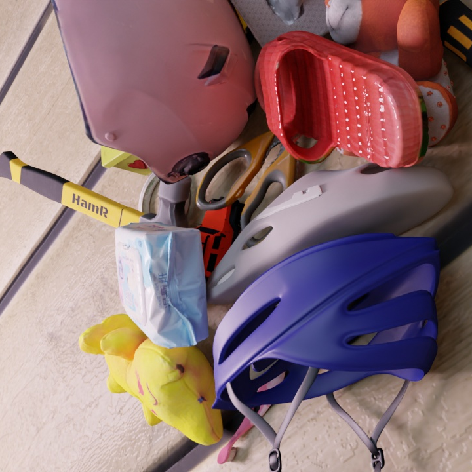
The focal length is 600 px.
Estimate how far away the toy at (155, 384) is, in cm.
68.3
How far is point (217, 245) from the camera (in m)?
0.65
